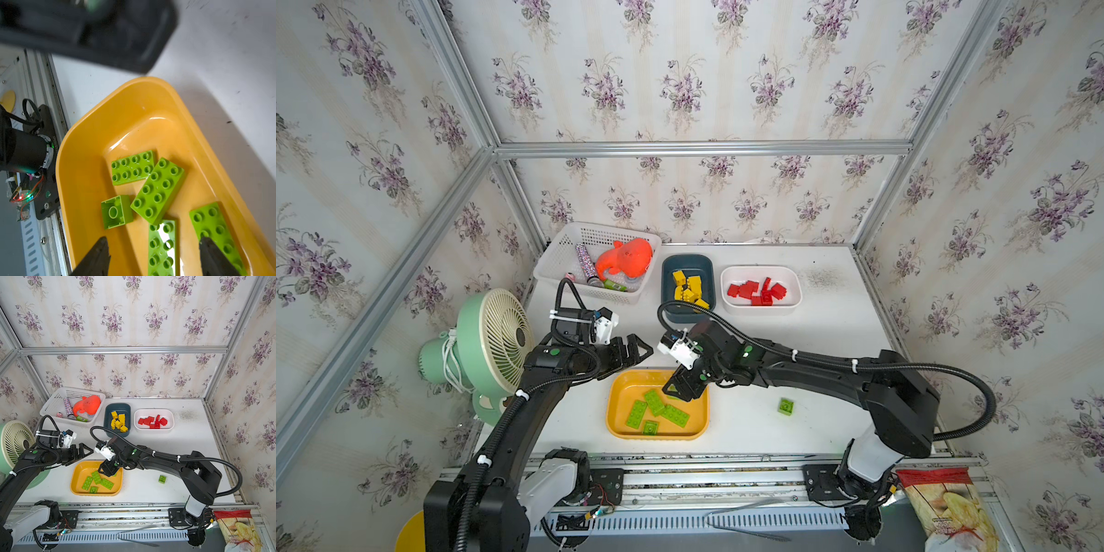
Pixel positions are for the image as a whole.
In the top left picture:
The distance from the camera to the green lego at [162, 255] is 18 centimetres.
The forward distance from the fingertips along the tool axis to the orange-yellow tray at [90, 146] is 14 centimetres.
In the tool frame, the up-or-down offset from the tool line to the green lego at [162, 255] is 9 centimetres down.
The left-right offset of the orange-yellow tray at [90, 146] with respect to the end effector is 8 centimetres to the left.
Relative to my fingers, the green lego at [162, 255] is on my right.
